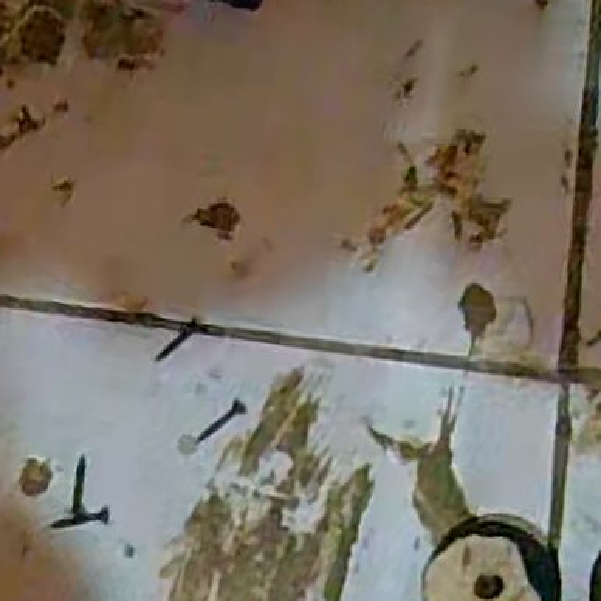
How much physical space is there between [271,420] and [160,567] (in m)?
0.074

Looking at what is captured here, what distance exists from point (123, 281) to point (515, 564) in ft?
0.640

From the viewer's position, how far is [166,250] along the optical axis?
0.503 m

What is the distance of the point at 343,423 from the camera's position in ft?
1.604

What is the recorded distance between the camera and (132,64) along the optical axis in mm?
526

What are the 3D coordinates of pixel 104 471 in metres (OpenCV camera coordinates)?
(-0.080, 0.069, 0.481)

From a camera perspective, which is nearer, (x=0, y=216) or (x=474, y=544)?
(x=474, y=544)

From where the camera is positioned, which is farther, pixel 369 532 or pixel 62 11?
pixel 62 11

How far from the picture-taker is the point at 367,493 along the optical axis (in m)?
0.483

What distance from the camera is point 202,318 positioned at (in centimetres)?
49.9

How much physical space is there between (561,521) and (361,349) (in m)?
0.105

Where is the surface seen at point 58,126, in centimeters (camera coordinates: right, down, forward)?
(-10.6, -7.6, 52.0)

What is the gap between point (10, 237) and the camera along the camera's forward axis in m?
0.511

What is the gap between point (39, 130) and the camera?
51.5 cm

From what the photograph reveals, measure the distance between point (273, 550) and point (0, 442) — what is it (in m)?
0.120

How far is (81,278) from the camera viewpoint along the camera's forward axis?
1.650ft

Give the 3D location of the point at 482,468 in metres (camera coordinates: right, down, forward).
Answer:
(0.073, 0.068, 0.485)

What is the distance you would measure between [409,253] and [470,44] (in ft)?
0.319

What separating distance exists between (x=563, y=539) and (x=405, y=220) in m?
0.145

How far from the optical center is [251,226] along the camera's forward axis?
50.4cm
